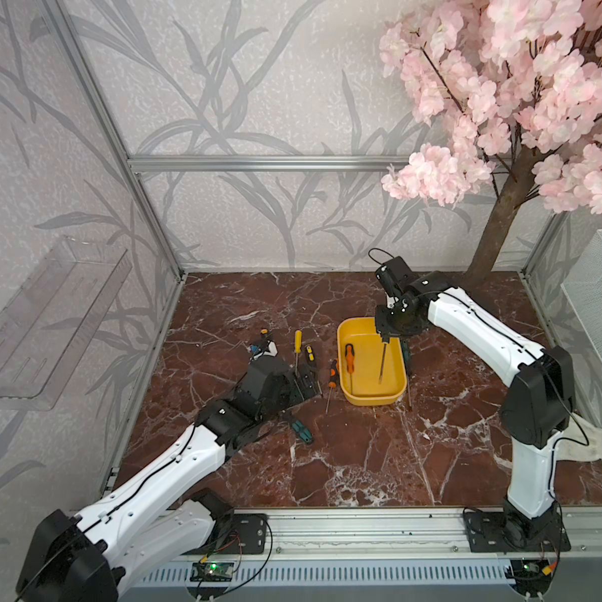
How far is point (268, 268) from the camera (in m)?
1.264
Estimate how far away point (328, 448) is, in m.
0.865
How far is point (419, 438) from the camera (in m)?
0.879
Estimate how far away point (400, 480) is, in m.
0.820
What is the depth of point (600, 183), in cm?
52.4
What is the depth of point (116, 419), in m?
0.944
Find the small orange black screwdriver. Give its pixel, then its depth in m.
(334, 365), 0.985 m
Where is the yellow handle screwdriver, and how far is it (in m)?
(298, 337), 1.047 m
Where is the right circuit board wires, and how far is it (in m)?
(532, 577), 0.730 m
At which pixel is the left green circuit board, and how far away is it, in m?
(214, 573), 0.713 m
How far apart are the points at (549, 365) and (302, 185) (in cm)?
76.8
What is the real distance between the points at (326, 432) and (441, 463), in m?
0.273
